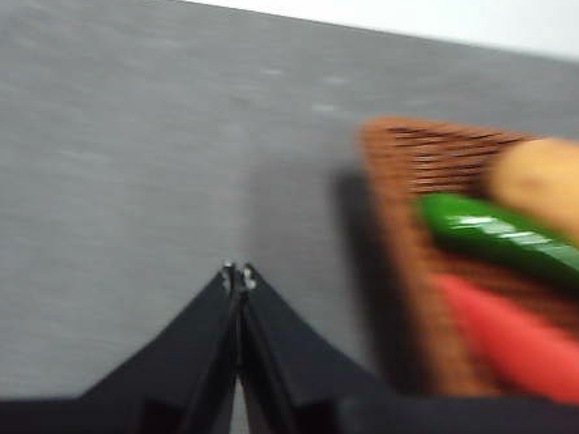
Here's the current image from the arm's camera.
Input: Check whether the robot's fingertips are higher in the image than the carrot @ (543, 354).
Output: yes
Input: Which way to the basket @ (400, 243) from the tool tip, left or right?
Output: right
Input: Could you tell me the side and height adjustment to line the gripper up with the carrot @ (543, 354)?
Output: right: 5.3 inches; down: 3.9 inches
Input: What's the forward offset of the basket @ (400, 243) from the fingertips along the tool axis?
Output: about 5.2 inches
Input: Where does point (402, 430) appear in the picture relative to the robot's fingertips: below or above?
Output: below
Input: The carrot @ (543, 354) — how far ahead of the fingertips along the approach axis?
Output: about 4.1 inches
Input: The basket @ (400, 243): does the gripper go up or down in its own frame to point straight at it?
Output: down
